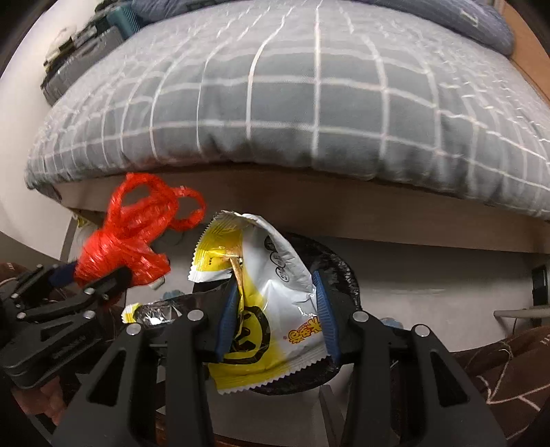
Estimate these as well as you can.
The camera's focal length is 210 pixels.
From where the picture was taken, pixel (x=307, y=142) is about 14.2 centimeters away.
Relative to the camera, pixel (x=250, y=277) sits at a depth of 10.7 centimeters.
From where the picture was taken, pixel (x=227, y=93) is about 13.6 centimeters away.
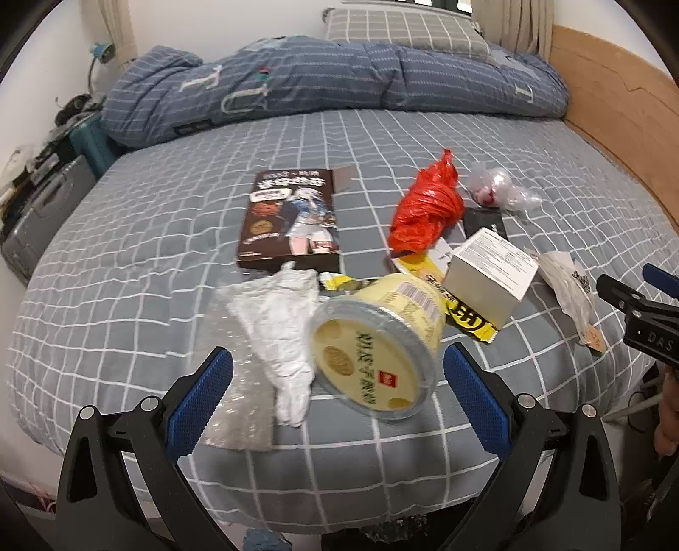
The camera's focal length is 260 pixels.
From where the picture was taken, pixel (x=199, y=89) is about 55.6 centimeters away.
Relative to the camera, pixel (x=425, y=475) sits at a depth of 13.5 centimeters.
From where the picture was taken, pixel (x=161, y=350) is about 20.2 centimeters away.
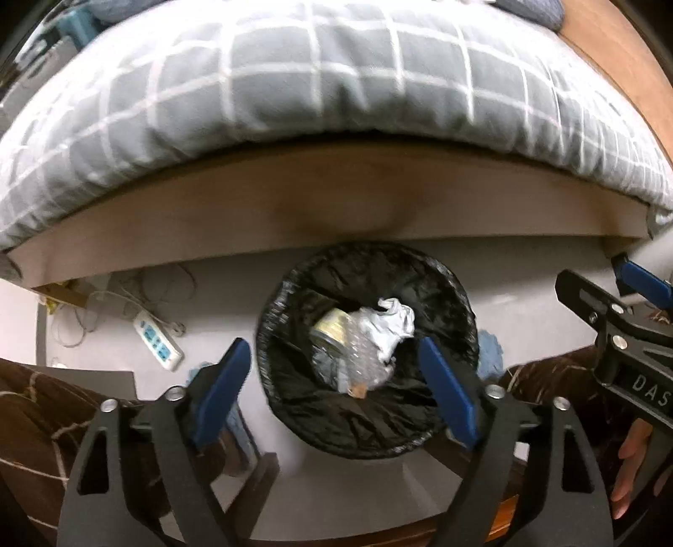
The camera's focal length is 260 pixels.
From where the picture was taken, pixel (x=308, y=155) is about 17.5 centimeters away.
Relative to the camera, pixel (x=466, y=98) sits at a depth of 11.4 centimeters.
From where the picture was taken, pixel (x=329, y=151) is about 17.3 centimeters away.
